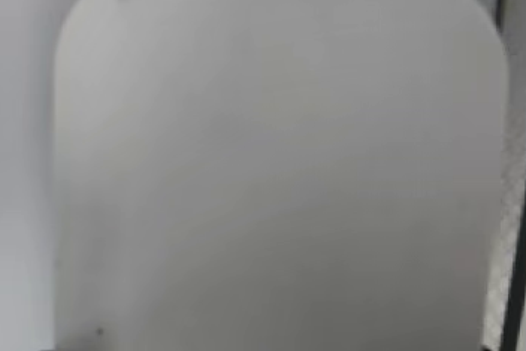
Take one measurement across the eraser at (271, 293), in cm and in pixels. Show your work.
Actual span ≈ 5.8 cm
Edge pixels: (57, 293), (484, 293)
Span in pixels = 484 - 57 = 427 px
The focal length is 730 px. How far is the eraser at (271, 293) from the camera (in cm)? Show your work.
Depth = focal length * actual span / span in pixels = 730 * 5.8 / 427 = 9.9 cm
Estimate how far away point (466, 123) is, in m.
0.10
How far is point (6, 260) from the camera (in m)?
0.15
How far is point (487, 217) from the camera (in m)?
0.10
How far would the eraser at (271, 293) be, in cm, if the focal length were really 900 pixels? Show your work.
Depth = focal length * actual span / span in pixels = 900 * 5.8 / 427 = 12.2 cm
